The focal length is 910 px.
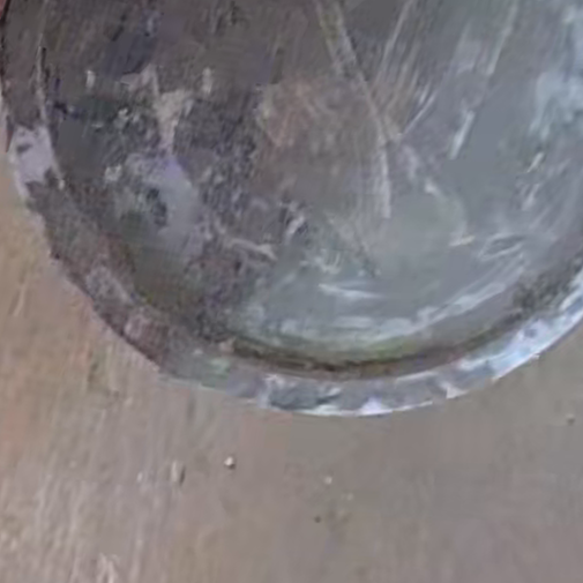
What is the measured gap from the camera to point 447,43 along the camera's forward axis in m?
0.417

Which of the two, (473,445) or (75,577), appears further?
(473,445)

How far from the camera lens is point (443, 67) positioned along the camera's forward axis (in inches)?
16.45

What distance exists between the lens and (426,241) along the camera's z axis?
426mm

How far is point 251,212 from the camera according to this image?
15.87 inches

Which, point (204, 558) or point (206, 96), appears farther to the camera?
point (204, 558)

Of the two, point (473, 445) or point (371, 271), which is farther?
point (473, 445)

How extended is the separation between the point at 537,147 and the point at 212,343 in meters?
0.172

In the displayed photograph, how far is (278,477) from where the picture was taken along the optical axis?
0.449 m

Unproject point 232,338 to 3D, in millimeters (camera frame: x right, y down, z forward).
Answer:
(-27, 21, 409)

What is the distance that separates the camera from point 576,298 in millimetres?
429

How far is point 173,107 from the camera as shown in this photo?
38.6 cm

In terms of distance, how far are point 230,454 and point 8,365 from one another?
0.123 meters

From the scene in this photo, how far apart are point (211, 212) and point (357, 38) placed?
0.100 metres

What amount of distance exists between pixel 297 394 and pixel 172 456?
0.271 feet

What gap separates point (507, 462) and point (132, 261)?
0.212 metres

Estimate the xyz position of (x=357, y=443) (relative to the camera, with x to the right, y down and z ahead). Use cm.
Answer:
(3.1, 7.5, 45.9)

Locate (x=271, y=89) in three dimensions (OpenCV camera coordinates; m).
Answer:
(-0.009, -0.090, 0.401)

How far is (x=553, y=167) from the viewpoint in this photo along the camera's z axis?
0.433m

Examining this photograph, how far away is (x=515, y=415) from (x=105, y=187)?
0.233 meters

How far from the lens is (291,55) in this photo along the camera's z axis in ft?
1.314
